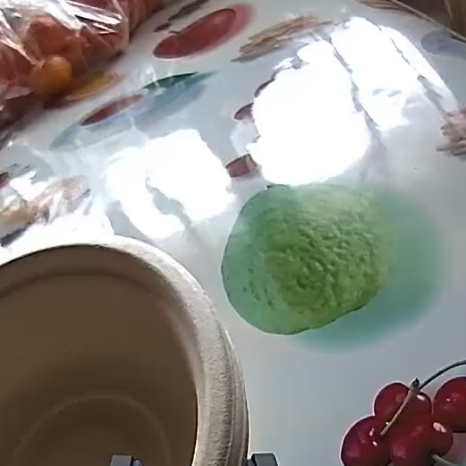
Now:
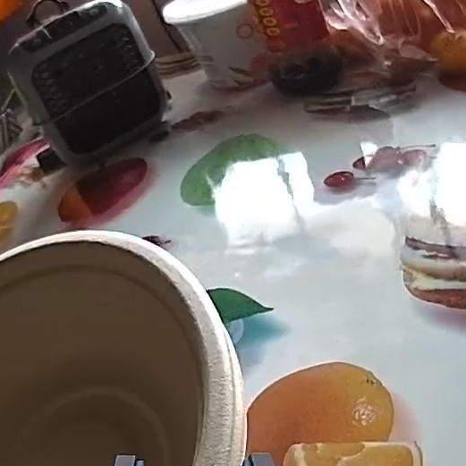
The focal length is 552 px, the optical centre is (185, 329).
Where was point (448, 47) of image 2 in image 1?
[40, 77]
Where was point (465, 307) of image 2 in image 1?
hidden
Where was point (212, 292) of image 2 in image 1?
out of view
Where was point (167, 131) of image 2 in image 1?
out of view
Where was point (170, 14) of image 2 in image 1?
out of view
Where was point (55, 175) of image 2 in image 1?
out of view
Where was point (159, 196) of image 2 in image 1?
out of view
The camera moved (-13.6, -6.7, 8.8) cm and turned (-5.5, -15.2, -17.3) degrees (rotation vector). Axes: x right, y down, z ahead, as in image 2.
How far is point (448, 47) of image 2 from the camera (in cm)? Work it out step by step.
Match in image 1: (40, 77)
Lens distortion: too large to triangulate
Depth ≈ 35.2 cm
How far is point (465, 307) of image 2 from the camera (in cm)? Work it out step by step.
Match in image 1: hidden, so can't triangulate
Depth ≈ 23.0 cm
